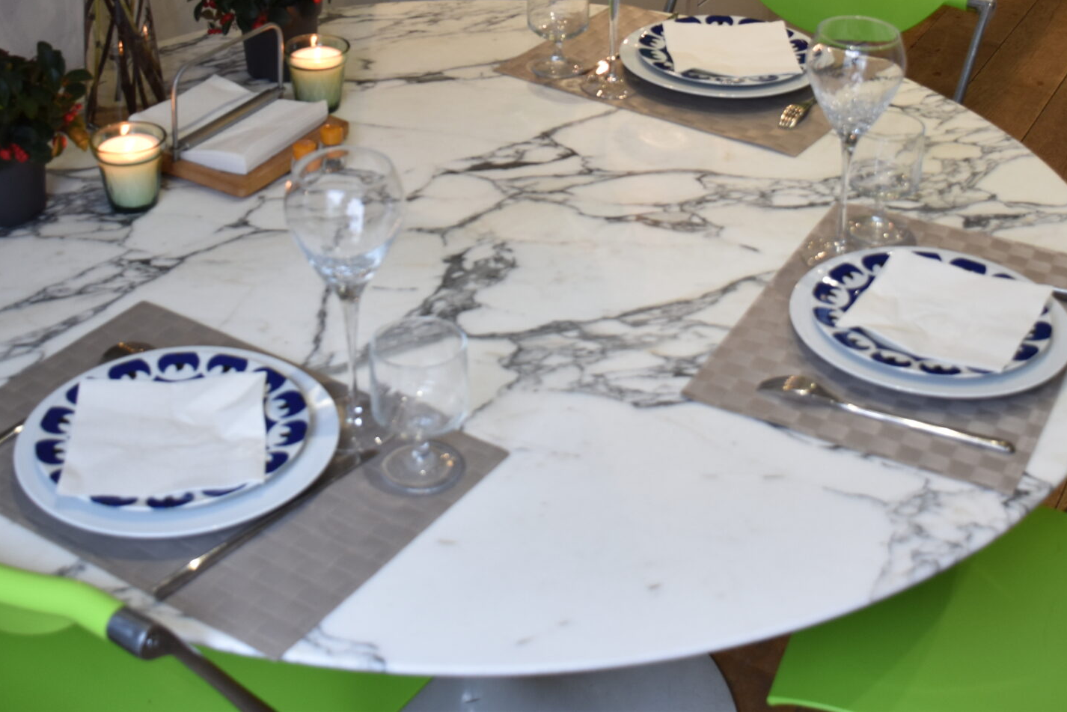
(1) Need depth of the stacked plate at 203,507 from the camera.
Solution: Somewhere near 70.5 in.
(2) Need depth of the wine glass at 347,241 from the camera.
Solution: Somewhere near 73.8 in.
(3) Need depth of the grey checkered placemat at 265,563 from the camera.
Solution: Somewhere near 69.2 in.
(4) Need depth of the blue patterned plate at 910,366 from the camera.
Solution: Somewhere near 77.2 in.
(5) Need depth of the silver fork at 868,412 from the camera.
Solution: Somewhere near 76.1 in.
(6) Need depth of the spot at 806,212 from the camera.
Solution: Somewhere near 89.2 in.
